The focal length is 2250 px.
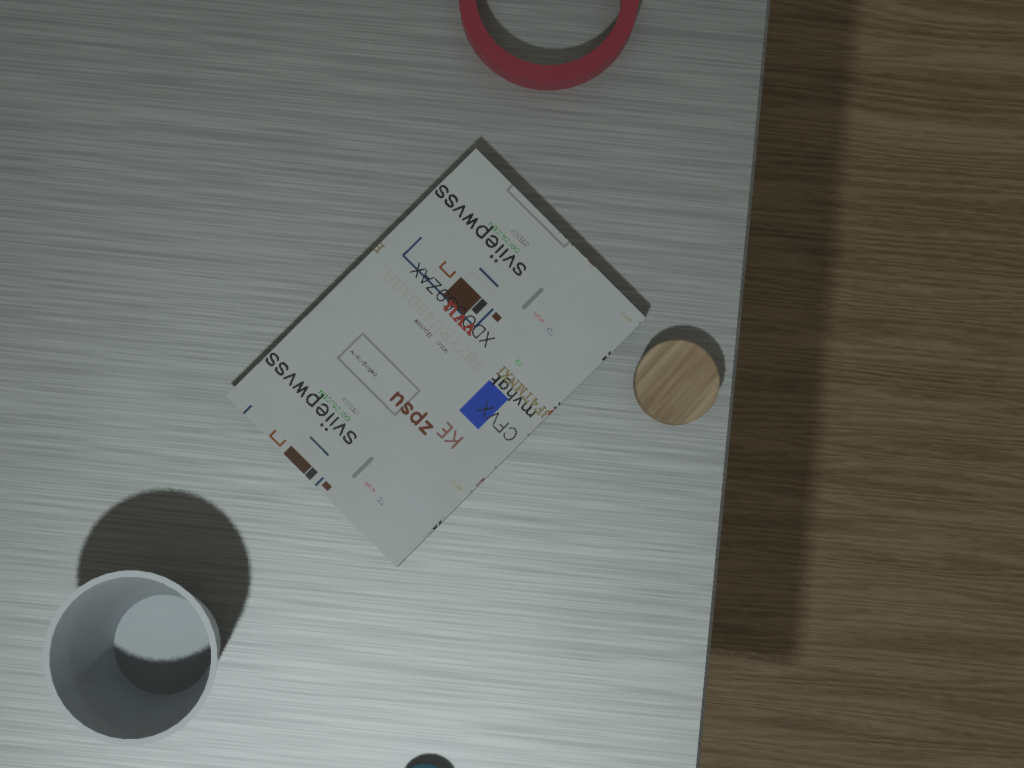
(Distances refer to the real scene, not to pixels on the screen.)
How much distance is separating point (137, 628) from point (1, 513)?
0.093 m

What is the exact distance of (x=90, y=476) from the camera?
1173 mm

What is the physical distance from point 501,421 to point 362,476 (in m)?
0.077

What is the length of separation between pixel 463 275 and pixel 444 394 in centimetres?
6.2

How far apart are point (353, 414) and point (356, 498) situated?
4.3 cm

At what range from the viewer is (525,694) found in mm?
1167

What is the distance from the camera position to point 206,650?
1164 millimetres

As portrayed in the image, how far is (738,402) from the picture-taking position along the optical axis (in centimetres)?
183.2

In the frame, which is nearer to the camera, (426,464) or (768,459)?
(426,464)

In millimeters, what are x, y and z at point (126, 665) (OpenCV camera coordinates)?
(-199, 145, 1163)

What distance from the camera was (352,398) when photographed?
115.6 cm

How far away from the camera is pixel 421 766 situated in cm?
115.4

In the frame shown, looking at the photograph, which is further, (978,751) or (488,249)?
(978,751)

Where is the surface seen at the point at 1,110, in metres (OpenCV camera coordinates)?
(-0.268, -0.144, 1.183)

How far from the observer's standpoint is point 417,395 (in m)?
1.157

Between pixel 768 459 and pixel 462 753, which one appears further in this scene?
pixel 768 459

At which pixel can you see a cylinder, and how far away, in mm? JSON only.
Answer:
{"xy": [676, 382], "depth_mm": 1154}

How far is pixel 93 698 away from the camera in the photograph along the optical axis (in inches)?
43.30
